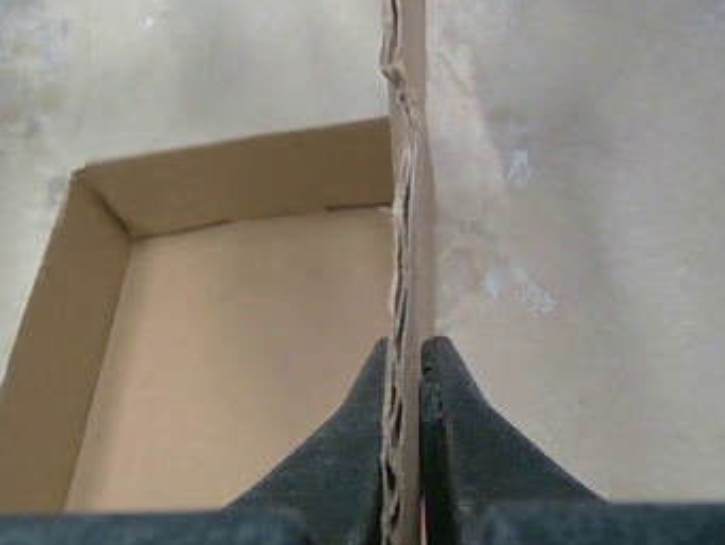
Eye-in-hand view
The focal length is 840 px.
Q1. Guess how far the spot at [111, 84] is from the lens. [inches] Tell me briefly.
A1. The spot at [111, 84] lies at roughly 22.2 inches from the camera.

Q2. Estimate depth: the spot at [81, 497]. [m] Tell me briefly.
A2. The distance between the lens and the spot at [81, 497] is 0.432 metres.

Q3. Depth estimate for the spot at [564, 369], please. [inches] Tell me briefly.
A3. The estimated depth of the spot at [564, 369] from the camera is 15.9 inches.

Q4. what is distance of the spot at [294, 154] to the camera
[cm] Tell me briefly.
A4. The estimated depth of the spot at [294, 154] from the camera is 44.1 centimetres.

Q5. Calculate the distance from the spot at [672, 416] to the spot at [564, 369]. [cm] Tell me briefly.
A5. The spot at [564, 369] lies at a distance from the spot at [672, 416] of about 5.5 centimetres.

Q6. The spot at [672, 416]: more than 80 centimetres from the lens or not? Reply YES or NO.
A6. NO

